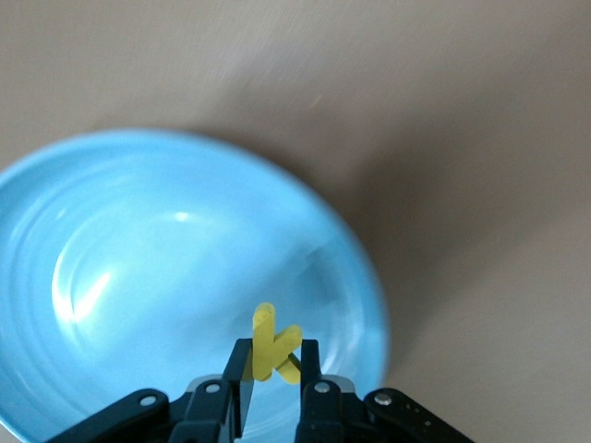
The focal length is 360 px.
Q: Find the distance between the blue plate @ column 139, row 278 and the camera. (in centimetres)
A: 17.2 centimetres
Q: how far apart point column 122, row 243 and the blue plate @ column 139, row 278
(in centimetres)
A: 1.9 centimetres
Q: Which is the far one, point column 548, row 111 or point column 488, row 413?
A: Point column 488, row 413
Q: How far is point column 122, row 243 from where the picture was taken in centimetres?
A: 16.7 centimetres
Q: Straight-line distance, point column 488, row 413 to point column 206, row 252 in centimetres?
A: 18.3 centimetres
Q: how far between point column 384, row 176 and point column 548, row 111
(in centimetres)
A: 7.3 centimetres
